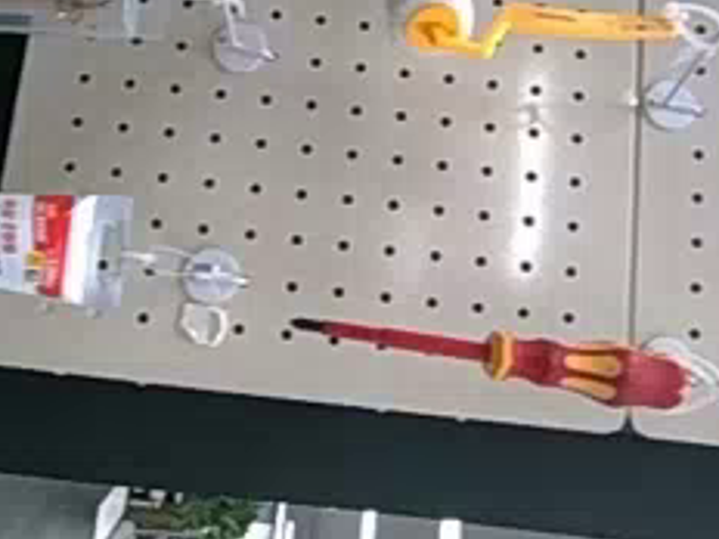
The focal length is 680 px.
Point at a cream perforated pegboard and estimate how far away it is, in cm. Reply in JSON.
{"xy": [404, 181], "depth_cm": 42.8}
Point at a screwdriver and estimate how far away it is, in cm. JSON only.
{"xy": [627, 379], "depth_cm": 32.6}
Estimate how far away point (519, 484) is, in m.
0.438
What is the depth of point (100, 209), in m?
0.323
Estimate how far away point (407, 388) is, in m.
0.409
